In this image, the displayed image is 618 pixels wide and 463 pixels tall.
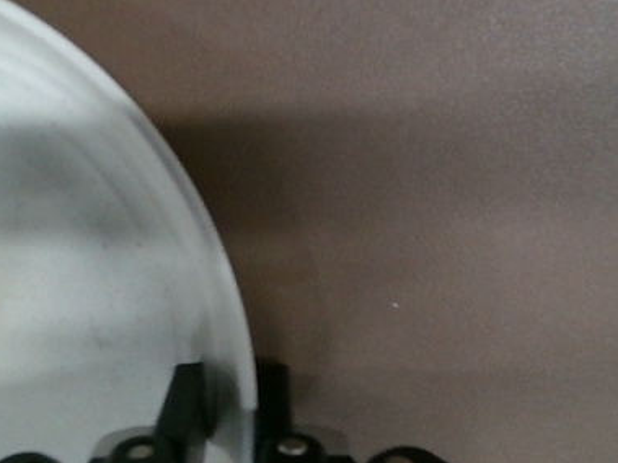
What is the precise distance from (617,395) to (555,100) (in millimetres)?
69

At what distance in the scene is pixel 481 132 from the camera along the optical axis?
0.141 m

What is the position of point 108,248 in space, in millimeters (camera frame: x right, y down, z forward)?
(-53, 4, 164)

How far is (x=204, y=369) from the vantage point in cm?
16.1

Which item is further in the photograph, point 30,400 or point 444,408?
point 30,400

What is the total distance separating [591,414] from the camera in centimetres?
15.2

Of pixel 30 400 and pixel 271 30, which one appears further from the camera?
pixel 30 400

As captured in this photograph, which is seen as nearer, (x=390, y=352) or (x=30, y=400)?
(x=390, y=352)

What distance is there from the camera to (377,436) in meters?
0.162

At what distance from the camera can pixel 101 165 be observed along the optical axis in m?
0.156

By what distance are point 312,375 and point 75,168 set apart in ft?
0.261

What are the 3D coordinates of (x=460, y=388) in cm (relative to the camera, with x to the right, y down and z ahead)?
(3.6, 3.7, 15.6)

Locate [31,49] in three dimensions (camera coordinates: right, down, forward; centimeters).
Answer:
(-6.7, -4.4, 14.4)

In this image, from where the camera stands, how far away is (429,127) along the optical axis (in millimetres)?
142

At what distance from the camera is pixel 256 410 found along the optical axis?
0.462 ft

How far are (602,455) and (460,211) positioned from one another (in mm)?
66

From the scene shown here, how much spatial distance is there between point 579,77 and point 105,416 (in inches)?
5.78

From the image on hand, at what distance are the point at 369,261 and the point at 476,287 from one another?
2.5 centimetres

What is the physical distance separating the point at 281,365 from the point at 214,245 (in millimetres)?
36

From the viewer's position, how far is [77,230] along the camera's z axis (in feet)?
0.538

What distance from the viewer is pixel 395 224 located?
149 millimetres
